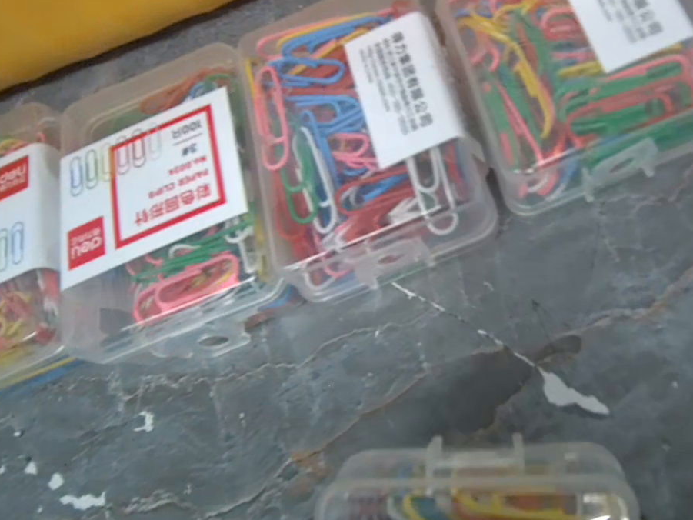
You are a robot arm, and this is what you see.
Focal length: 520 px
Estimate how far from the lens the spot at pixel (137, 45) is.
(A) 20.2 cm
(B) 38.5 cm

A

How far back from the lens is the spot at pixel (204, 249)?
(A) 13.1 cm
(B) 6.3 cm

A

The spot at pixel (184, 201): less than 30 cm from camera?
(A) No
(B) Yes

B

I need to know: is the spot at pixel (307, 386) nearer the camera than the spot at pixel (124, 365) is?
(A) No
(B) Yes

B

the depth at the spot at pixel (622, 51)?
(A) 9.9 cm
(B) 5.5 cm
(C) 17.8 cm
(D) 32.3 cm

A

Report the depth value at the spot at pixel (628, 284).
(A) 10.7 cm
(B) 6.7 cm
(C) 17.0 cm

A

